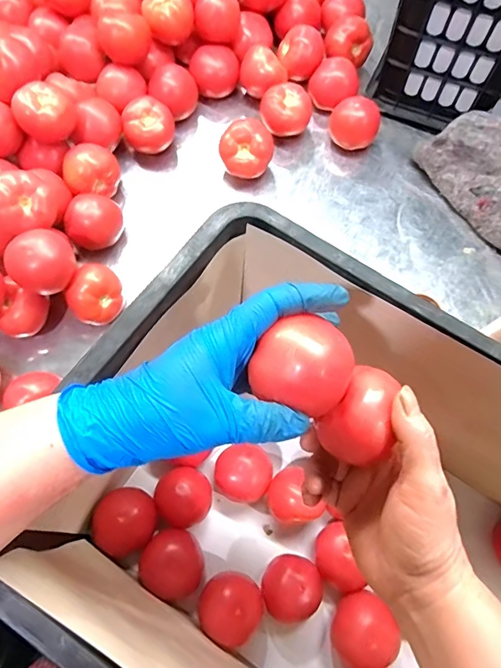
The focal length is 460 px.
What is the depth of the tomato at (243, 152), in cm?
66.5
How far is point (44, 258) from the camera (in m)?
0.512
